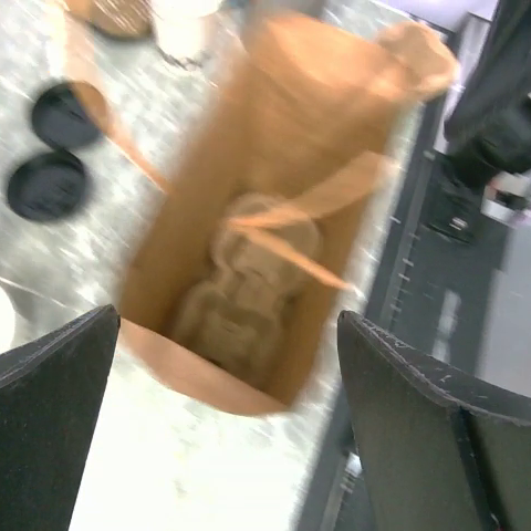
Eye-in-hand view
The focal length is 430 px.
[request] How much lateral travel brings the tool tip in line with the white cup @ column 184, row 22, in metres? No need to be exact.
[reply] 0.06 metres to the left or so.
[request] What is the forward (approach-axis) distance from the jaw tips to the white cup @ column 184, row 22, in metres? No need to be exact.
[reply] Around 0.43 metres to go.
